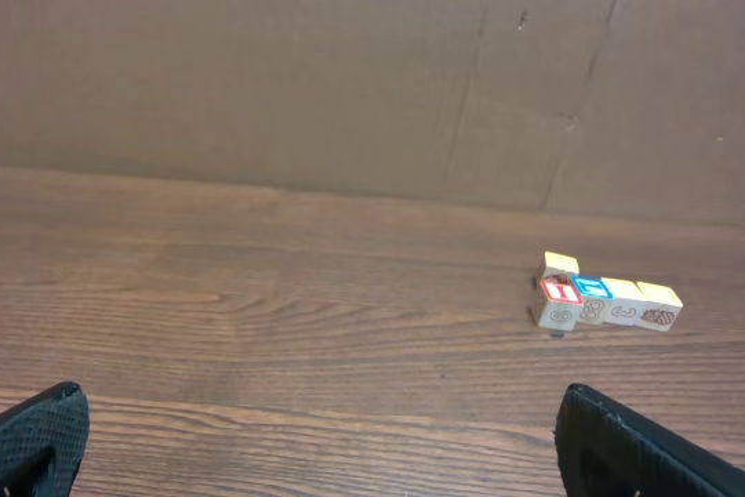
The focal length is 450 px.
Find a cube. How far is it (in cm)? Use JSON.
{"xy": [662, 308], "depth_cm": 39.3}
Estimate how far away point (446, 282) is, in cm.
44.4
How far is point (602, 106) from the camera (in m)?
0.56
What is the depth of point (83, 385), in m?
0.30
